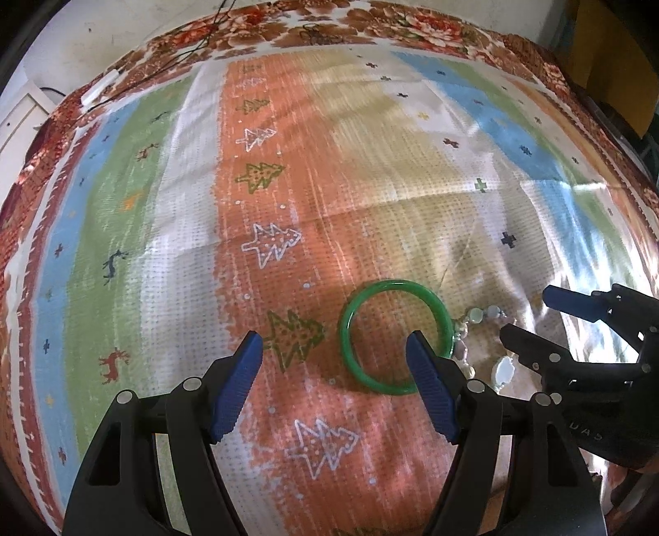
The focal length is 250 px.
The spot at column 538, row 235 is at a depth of 18 cm.
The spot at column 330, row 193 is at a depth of 19 cm.
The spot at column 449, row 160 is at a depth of 21 cm.
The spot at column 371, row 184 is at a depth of 19 cm.
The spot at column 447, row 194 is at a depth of 19 cm.
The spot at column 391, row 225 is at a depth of 18 cm.
